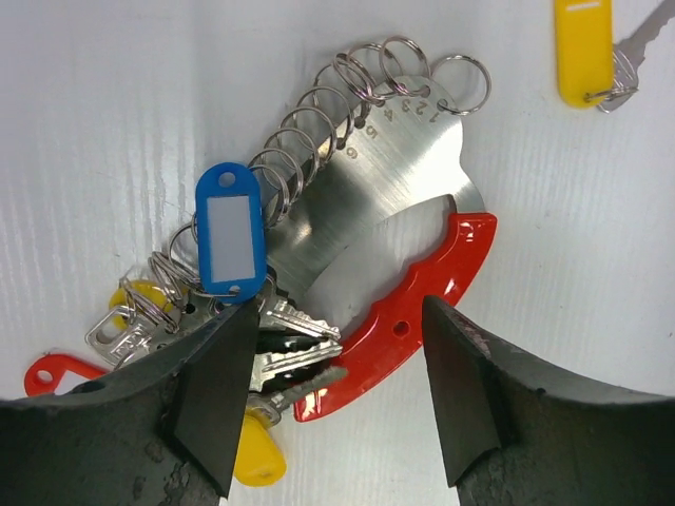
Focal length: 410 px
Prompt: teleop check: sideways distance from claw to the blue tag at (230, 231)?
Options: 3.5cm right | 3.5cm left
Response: 3.5cm left

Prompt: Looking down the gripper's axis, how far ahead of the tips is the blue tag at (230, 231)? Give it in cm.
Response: 1.2cm

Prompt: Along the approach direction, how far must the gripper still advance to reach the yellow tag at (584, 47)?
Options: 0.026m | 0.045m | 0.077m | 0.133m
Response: 0.077m

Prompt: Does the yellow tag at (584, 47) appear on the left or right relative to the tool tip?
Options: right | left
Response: right

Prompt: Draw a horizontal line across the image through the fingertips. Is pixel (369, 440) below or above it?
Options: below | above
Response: below

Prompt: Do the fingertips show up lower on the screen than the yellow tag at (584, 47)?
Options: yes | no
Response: yes

